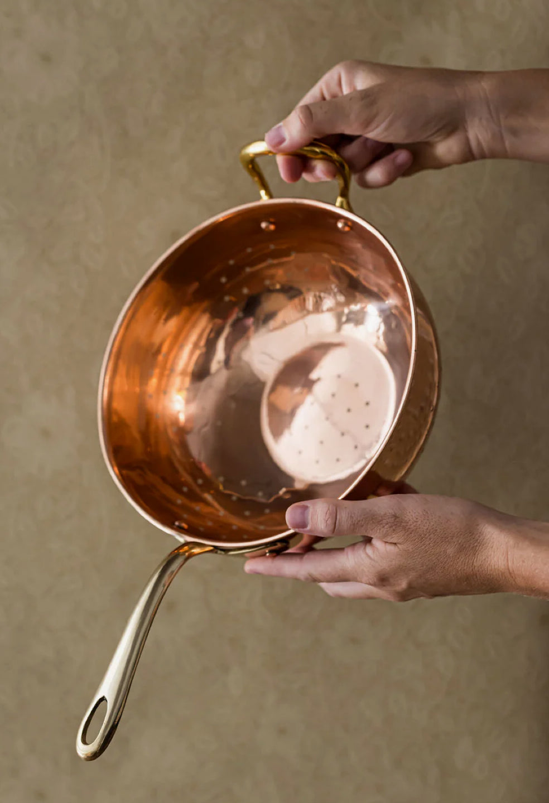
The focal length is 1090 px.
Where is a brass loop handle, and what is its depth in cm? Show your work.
Pixel: (304, 151)
Edge pixels: (240, 157), (350, 176)
Size in pixels = √((350 − 240)² + (176 − 157)²) = 112 px
Physical size ≈ 7.0 cm
Depth = focal length × physical size / size in pixels = 1090 × 7.0 / 112 = 68.1 cm
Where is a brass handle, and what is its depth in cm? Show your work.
Pixel: (131, 653)
Edge pixels: (81, 757), (182, 543)
Size in pixels = √((182 − 81)² + (757 − 543)²) = 237 px
Physical size ≈ 12.7 cm
Depth = focal length × physical size / size in pixels = 1090 × 12.7 / 237 = 58.4 cm
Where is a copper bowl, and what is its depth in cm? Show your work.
Pixel: (260, 383)
Edge pixels: (76, 744), (346, 166)
Size in pixels = √((346 − 76)² + (744 − 166)²) = 638 px
Physical size ≈ 43.9 cm
Depth = focal length × physical size / size in pixels = 1090 × 43.9 / 638 = 75.0 cm
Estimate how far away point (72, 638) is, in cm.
80.3
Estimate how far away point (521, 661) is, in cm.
80.5
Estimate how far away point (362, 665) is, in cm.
80.8
